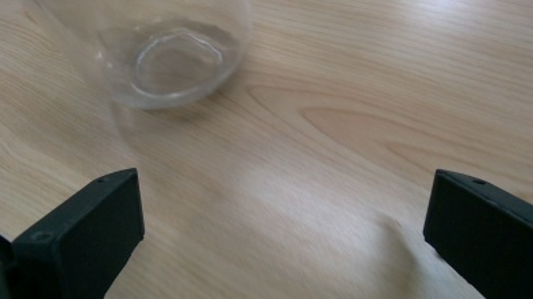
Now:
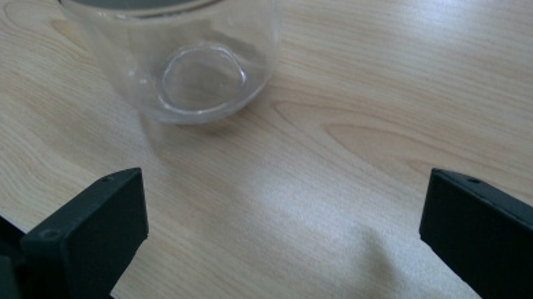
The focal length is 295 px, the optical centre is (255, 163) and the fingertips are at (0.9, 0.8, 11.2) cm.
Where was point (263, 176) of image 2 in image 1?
[234, 162]
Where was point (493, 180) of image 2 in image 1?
[476, 163]
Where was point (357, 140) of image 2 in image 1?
[334, 123]
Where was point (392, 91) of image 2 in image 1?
[373, 73]
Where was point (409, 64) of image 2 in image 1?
[391, 46]
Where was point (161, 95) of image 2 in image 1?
[133, 81]
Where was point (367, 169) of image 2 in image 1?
[343, 153]
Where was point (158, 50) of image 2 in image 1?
[131, 37]
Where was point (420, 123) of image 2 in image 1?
[399, 105]
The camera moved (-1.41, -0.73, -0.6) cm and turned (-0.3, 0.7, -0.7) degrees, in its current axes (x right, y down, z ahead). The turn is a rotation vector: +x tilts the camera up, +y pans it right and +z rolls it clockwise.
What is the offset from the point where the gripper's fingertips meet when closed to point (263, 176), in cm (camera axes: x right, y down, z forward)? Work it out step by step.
In image 1: (234, 162)
Lens distortion: small
Corrected for the turn = (234, 162) rotated by (0.3, -0.7, 0.7) degrees = (230, 160)
Parallax in x = 230 - 263 = -33 px
Pixels from centre = 230 - 255 = -25 px
Depth = (focal length * move right - pixels from centre * move ahead) / parallax = (295 * (-1.41) - (-25) * (-0.6)) / (-33) = (-415.95 - 15) / (-33) = -430.95 / (-33) = 13.1 cm
Right of the camera = (x - centre x) * depth / focal length = (263 - 255) * 13.1 / 295 = 0.4 cm
Down from the camera = (y - centre y) * depth / focal length = (176 - 163) * 13.1 / 295 = 0.6 cm
Offset = (right, down, depth) - fingertips = (0.4, 0.6, 13.1) - (0.9, 0.8, 11.2) = (-0.5, -0.2, 1.9) cm
Between the fingers? no
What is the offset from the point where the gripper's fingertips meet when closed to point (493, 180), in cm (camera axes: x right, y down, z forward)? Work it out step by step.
In image 1: (476, 163)
Lens distortion: small
Corrected for the turn = (476, 163) rotated by (0.3, -0.7, 0.7) degrees = (470, 164)
Parallax in x = 470 - 493 = -23 px
Pixels from centre = 470 - 255 = 215 px
Depth = (focal length * move right - pixels from centre * move ahead) / parallax = (295 * (-1.41) - 215 * (-0.6)) / (-23) = (-415.95 - (-129)) / (-23) = -286.95 / (-23) = 12.5 cm
Right of the camera = (x - centre x) * depth / focal length = (493 - 255) * 12.5 / 295 = 10.1 cm
Down from the camera = (y - centre y) * depth / focal length = (180 - 163) * 12.5 / 295 = 0.7 cm
Offset = (right, down, depth) - fingertips = (10.1, 0.7, 12.5) - (0.9, 0.8, 11.2) = (9.2, -0.1, 1.3) cm
Between the fingers? no
